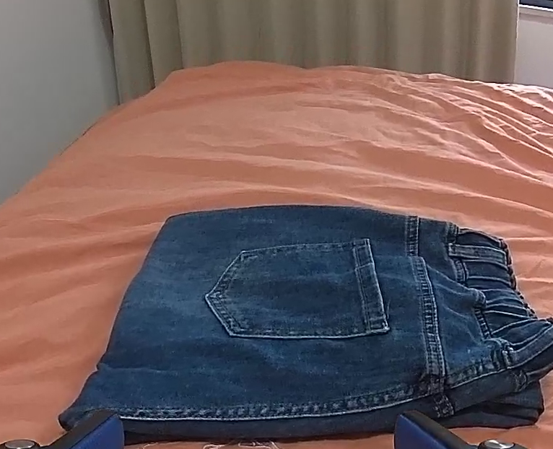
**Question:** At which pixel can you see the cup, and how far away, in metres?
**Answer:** I'd need a view that shows the cup, and this one doesn't.

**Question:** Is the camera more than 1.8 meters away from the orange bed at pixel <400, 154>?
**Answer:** no

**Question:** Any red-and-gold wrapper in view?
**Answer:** no

